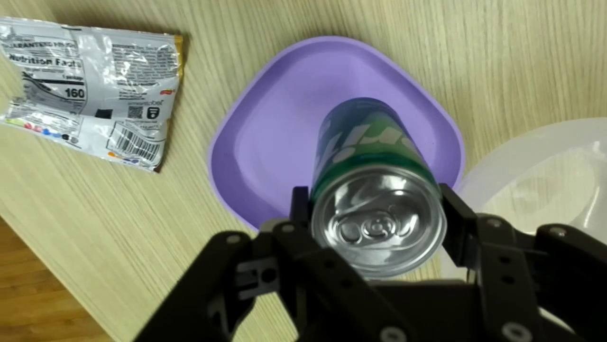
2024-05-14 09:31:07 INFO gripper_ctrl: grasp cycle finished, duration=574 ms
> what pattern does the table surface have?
It has a light wood-grain pattern of fine streaks.
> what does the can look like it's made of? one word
Metal
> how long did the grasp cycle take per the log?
574 ms
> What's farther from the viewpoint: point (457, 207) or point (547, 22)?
Point (547, 22).
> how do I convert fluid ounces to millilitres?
Multiply US fluid ounces by about 29.57 to get millilitres.
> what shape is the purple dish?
Square with rounded corners
